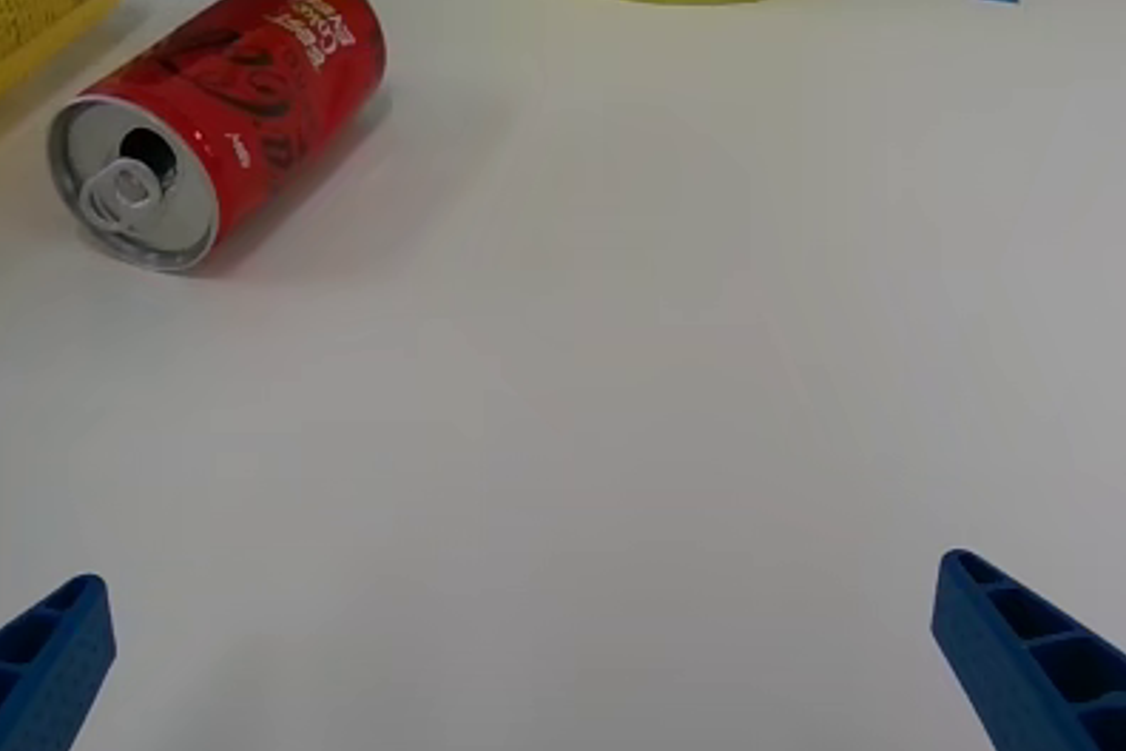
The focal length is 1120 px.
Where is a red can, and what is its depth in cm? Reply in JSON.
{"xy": [180, 146], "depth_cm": 27.9}
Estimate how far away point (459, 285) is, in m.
0.309
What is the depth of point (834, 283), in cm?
31.5
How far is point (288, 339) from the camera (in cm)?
28.7
